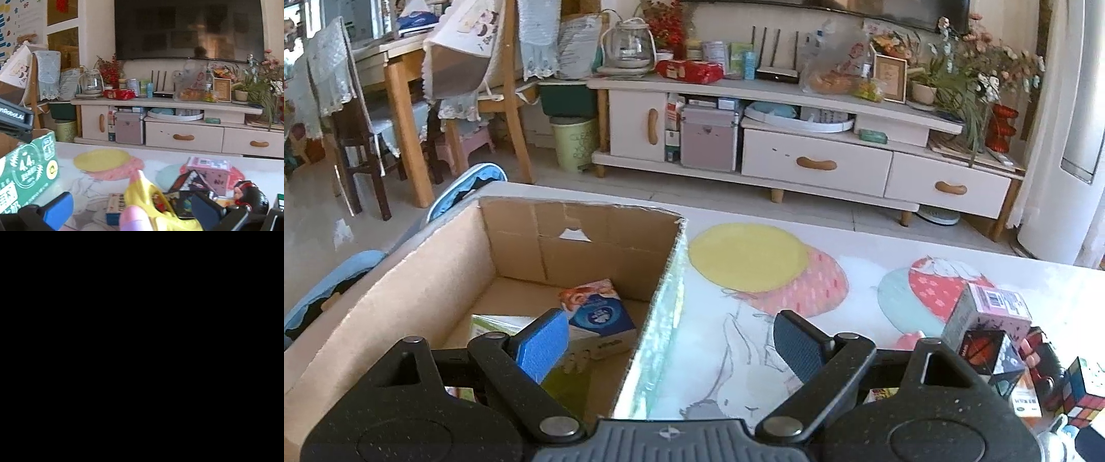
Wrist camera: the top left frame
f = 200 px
<question>distance camera the small blue box at 114,208
Report lengths in m.</question>
<answer>approximately 0.25 m</answer>
<question>distance camera the pink box at 210,171
Report lengths in m.</question>
<answer>approximately 0.27 m</answer>
<question>distance camera the TV cabinet at 189,129
Report lengths in m.</question>
<answer>approximately 1.23 m</answer>
<question>distance camera the black pyramid puzzle at 189,182
Report lengths in m.</question>
<answer>approximately 0.23 m</answer>
<question>distance camera the spot at pixel 209,68
Report lengths in m.</question>
<answer>approximately 1.37 m</answer>
<question>distance camera the spot at pixel 33,159
Report lengths in m.</question>
<answer>approximately 0.29 m</answer>
<question>Depth difference? the spot at pixel 161,28 vs. the spot at pixel 1,134. Report lengths in m.</question>
<answer>approximately 1.01 m</answer>
<question>I'd like to know which is nearer the camera: the spot at pixel 140,125 or the spot at pixel 65,19.</question>
<answer>the spot at pixel 140,125</answer>
